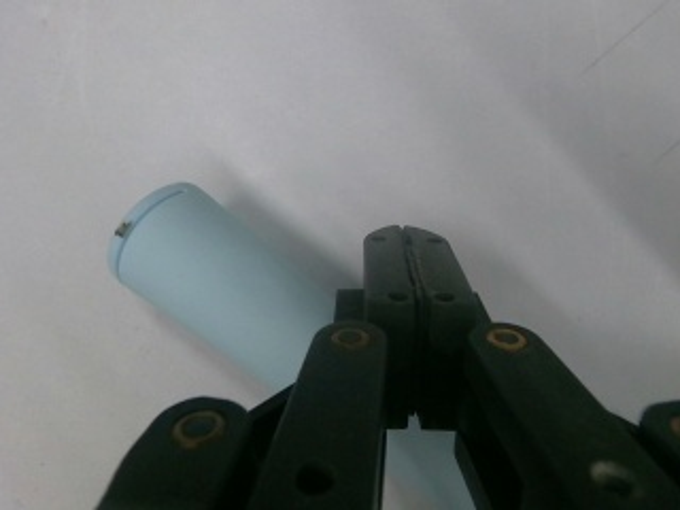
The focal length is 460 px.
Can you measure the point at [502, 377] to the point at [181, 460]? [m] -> Around 0.041 meters
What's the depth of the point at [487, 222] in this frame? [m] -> Around 0.125 meters
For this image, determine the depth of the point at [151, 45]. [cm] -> Around 14.3 centimeters
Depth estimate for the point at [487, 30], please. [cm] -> Around 12.7 centimeters
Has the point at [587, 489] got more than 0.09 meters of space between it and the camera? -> No
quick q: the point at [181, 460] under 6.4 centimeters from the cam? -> Yes
